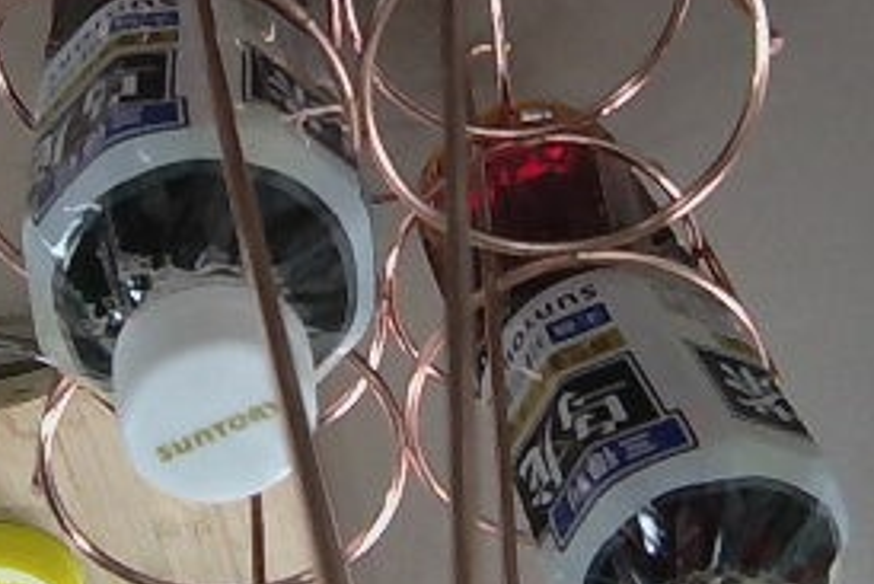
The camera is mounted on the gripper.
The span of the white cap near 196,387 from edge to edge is 2.7 centimeters.
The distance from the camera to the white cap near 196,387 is 24.7 centimeters.
